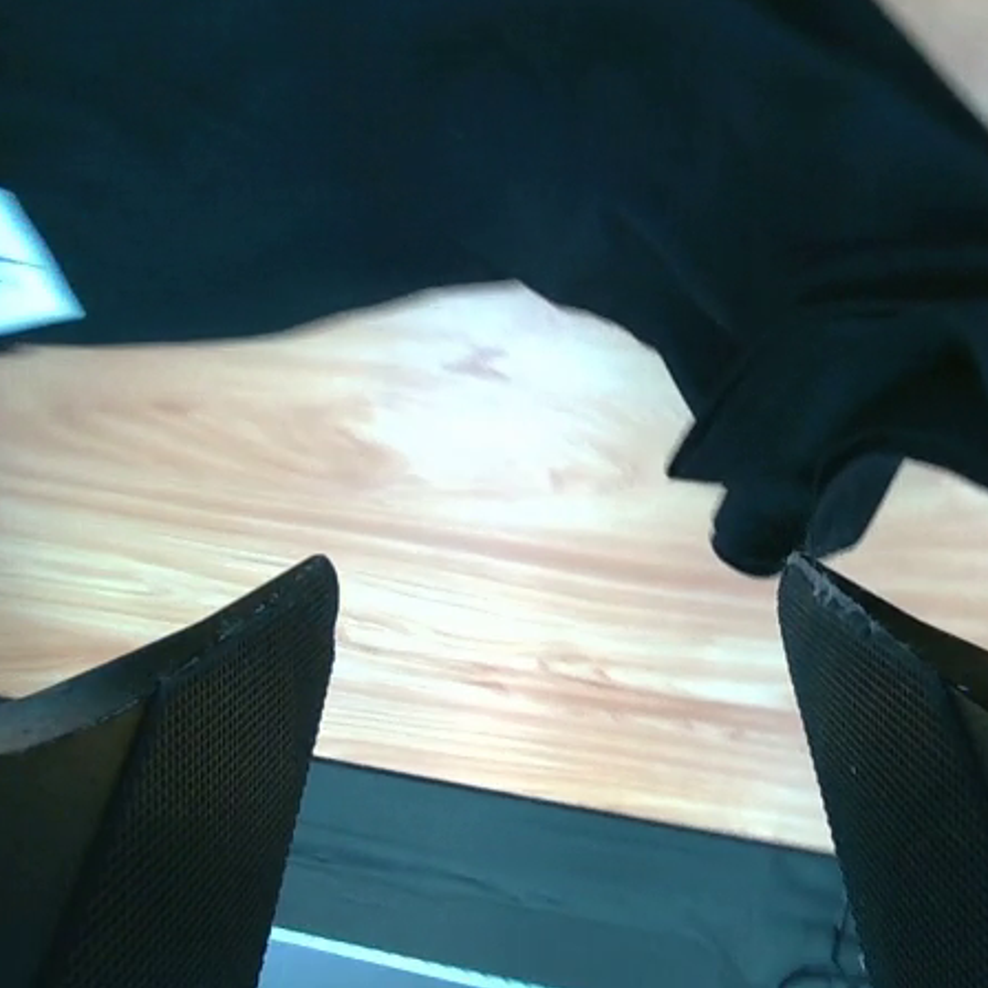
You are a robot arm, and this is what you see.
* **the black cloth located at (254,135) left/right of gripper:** left
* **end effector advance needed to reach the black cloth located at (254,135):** 0.18 m
